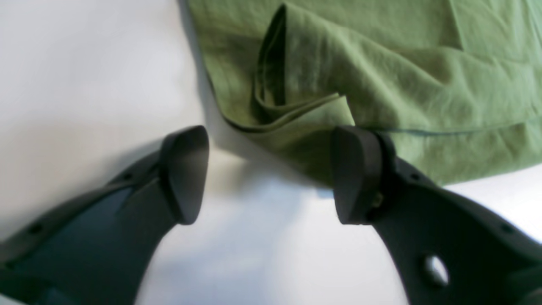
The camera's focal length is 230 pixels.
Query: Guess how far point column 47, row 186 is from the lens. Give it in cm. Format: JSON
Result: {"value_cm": 10.9}
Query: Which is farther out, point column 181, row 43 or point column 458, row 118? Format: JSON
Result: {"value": "point column 458, row 118"}
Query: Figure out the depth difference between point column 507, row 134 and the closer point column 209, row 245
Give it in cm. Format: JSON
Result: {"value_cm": 5.3}
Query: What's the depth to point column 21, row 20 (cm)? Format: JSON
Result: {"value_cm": 11.5}
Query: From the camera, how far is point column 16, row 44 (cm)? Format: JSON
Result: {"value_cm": 11.4}
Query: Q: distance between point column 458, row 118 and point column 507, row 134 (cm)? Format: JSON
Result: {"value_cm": 6.1}
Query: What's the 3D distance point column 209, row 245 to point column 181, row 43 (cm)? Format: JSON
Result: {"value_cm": 11.1}
